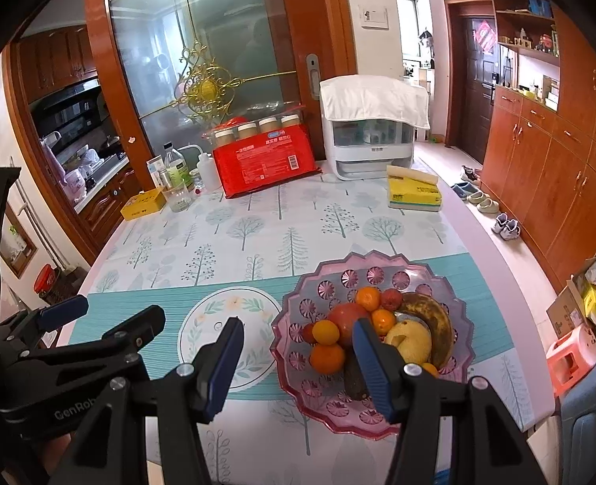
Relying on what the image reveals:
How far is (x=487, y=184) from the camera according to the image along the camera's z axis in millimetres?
1683

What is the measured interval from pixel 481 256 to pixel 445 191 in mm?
258

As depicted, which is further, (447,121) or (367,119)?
(447,121)

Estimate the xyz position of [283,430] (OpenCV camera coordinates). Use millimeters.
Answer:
(-19, 249, 250)

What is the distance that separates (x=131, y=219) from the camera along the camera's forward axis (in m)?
0.740

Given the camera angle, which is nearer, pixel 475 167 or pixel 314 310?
pixel 314 310

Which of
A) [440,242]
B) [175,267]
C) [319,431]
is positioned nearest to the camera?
[319,431]

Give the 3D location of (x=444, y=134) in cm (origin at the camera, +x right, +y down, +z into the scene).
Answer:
(202.7, -153.9, 268.5)

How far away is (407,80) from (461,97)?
0.755m

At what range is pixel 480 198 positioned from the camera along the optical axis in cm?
163.7

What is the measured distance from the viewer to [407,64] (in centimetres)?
238.6

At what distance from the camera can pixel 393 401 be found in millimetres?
61

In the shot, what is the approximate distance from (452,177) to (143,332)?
2632mm

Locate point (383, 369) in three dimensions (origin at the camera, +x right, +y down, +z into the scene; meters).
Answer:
(0.031, 0.045, 0.073)

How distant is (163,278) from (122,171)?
1.616 metres

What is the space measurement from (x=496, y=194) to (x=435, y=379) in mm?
2327

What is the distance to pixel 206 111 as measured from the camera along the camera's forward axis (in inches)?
27.66

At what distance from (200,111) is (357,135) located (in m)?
0.535

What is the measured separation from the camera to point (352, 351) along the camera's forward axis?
281mm

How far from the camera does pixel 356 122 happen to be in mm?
562

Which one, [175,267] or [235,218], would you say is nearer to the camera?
[175,267]

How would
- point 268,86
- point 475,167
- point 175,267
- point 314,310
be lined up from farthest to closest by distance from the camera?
point 475,167 > point 268,86 > point 175,267 > point 314,310

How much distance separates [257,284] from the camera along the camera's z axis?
447 millimetres
